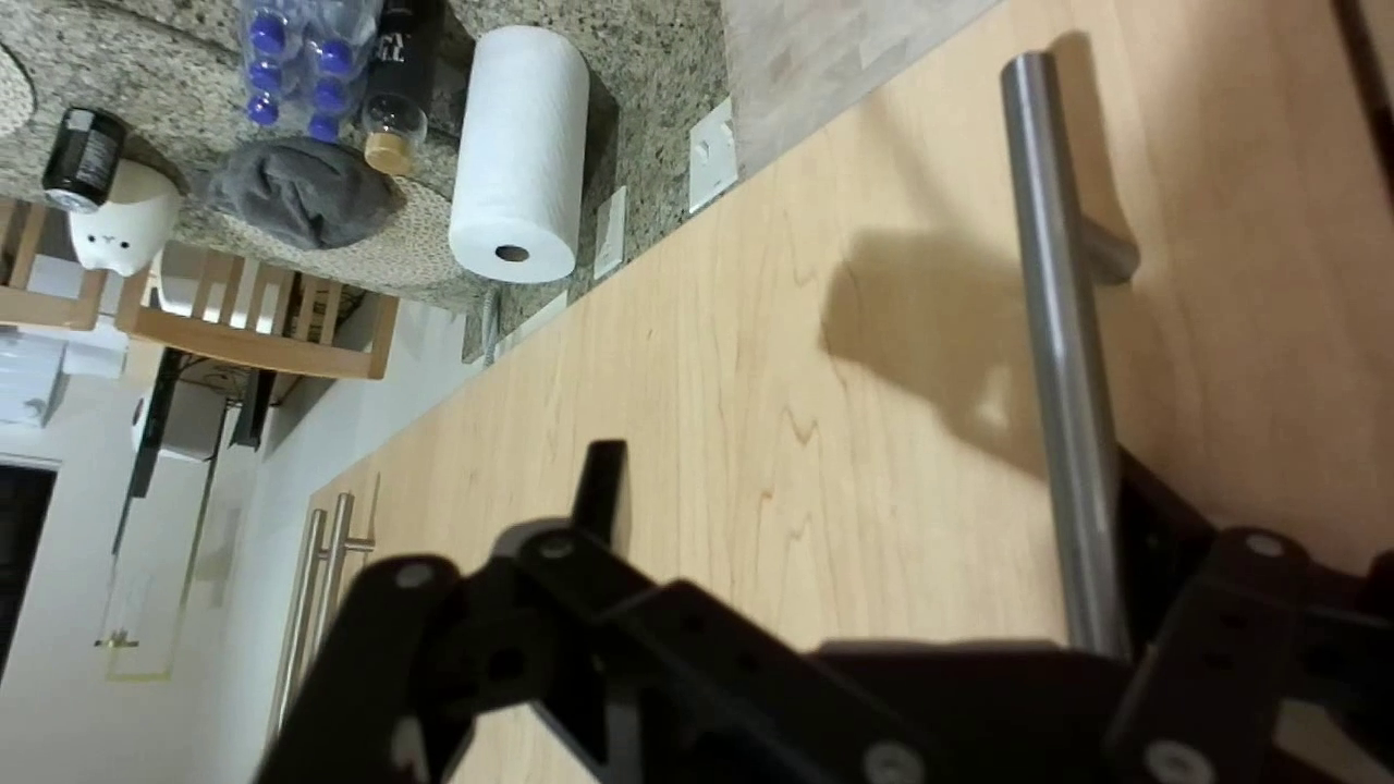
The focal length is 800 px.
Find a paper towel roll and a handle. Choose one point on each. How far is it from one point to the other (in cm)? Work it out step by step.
Paper towel roll: pixel (515, 205), depth: about 92.8 cm
Handle: pixel (1072, 252), depth: about 14.5 cm
Offset across the image: about 34.3 cm
Depth offset = 92.8 - 14.5 = 78.3 cm
Straight-line distance = sqrt(offset across the image^2 + depth offset^2) = sqrt(34.3^2 + 78.3^2) = 85.5 cm
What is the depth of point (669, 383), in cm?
30.2
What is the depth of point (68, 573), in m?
3.38
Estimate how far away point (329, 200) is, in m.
1.06
